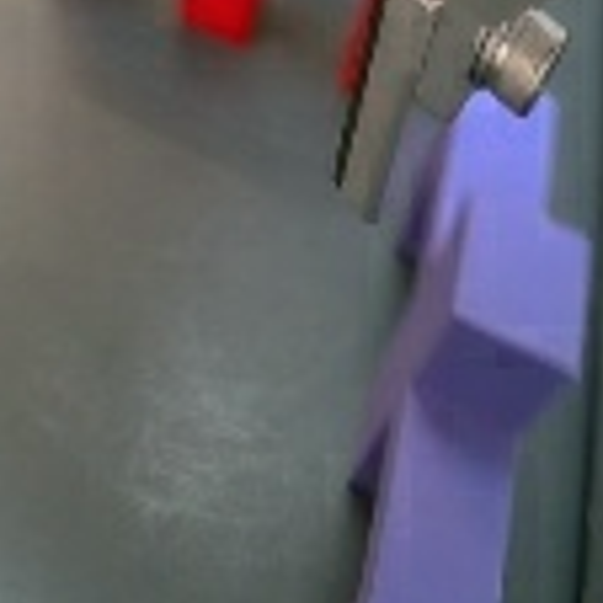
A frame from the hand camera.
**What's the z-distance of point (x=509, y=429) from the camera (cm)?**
24.1 cm

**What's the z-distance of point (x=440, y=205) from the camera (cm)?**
26.5 cm

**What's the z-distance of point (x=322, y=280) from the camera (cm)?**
32.4 cm

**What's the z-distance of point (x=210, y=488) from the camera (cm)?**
28.8 cm

